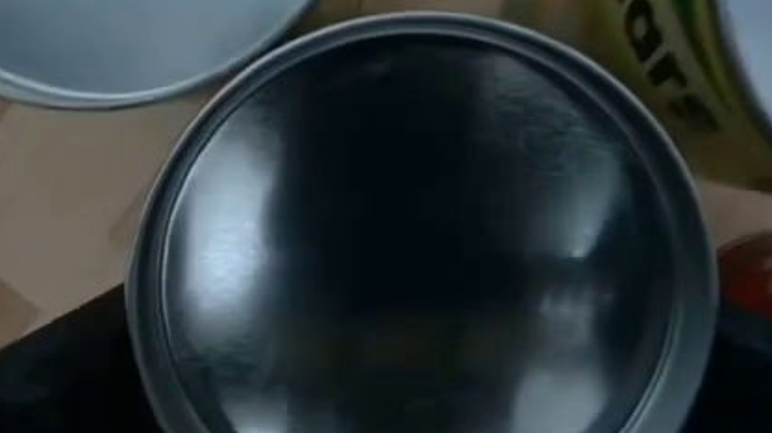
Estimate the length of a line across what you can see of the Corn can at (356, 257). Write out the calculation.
True size ~ 6.8 cm
Edge pixels: (134, 257), (711, 257)
Size in the image = 711 - 134 = 577 px
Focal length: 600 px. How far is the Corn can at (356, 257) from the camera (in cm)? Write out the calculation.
Distance = focal length * true size / size in the image = 600 * 6.8 / 577 = 7.1 cm
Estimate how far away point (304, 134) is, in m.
0.071
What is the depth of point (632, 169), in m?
0.069
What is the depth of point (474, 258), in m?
0.072
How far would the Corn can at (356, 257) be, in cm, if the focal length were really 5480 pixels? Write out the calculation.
Distance = focal length * true size / size in the image = 5480 * 6.8 / 577 = 64.6 cm
